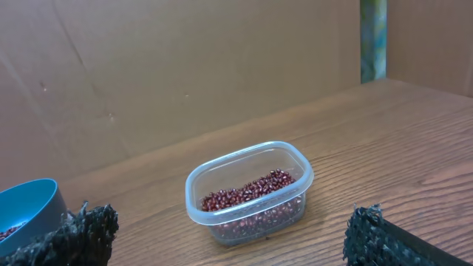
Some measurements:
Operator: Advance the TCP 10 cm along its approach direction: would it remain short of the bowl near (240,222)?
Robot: Yep
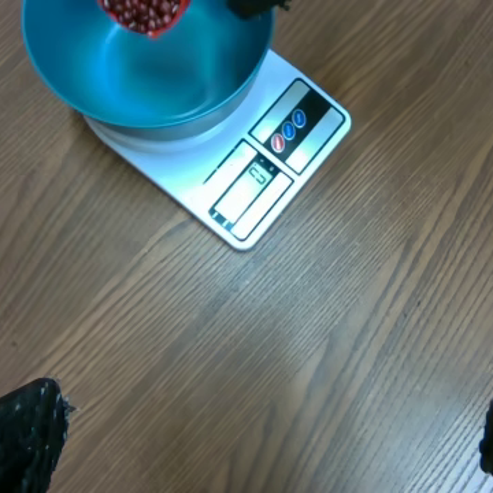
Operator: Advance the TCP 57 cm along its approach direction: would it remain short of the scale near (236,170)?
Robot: Nope
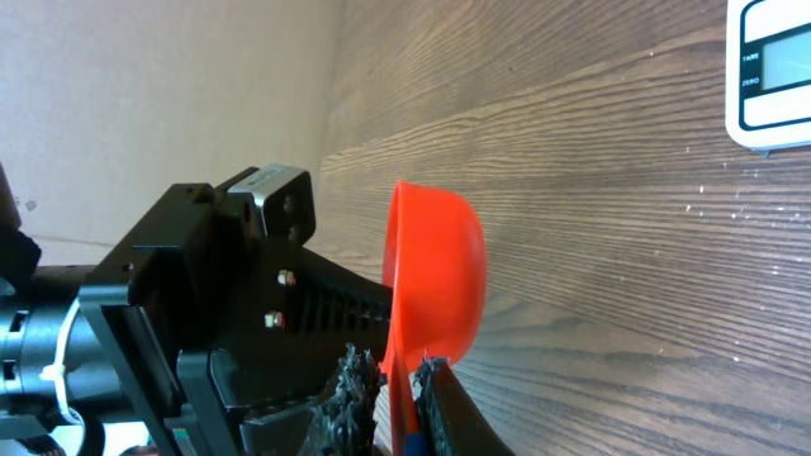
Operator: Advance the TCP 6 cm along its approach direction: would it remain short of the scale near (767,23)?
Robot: Yep
